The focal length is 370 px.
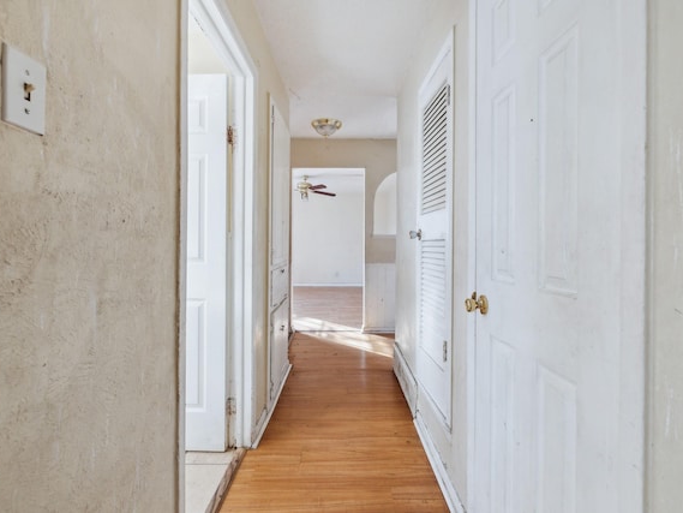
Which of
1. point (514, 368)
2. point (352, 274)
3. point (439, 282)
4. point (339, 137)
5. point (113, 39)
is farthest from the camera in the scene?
point (352, 274)

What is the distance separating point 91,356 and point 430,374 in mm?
1697

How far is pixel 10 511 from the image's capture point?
55 centimetres

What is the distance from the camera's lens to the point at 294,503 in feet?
5.47

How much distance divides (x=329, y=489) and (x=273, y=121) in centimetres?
215

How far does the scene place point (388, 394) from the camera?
9.29ft

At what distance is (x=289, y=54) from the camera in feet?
8.54

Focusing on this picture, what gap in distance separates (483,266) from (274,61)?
7.31 feet

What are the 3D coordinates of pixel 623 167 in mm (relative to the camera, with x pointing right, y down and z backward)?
(476, -150, -622)

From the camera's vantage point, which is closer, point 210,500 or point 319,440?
point 210,500

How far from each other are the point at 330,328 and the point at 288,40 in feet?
11.5

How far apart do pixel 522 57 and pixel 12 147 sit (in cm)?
110

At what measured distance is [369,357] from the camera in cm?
375

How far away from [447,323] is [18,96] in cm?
163

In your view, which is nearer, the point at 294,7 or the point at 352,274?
the point at 294,7

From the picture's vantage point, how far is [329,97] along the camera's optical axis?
11.3 feet

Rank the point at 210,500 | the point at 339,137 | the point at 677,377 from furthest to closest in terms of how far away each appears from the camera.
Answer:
the point at 339,137 > the point at 210,500 > the point at 677,377

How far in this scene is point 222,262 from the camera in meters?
1.97

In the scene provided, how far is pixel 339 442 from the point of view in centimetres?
216

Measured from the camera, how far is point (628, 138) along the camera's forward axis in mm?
610

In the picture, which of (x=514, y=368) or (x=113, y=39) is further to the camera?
(x=514, y=368)

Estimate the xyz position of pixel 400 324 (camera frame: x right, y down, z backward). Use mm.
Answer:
(512, 595, -3235)

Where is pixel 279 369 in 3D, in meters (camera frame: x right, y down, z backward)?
(-0.48, 0.87, -2.87)
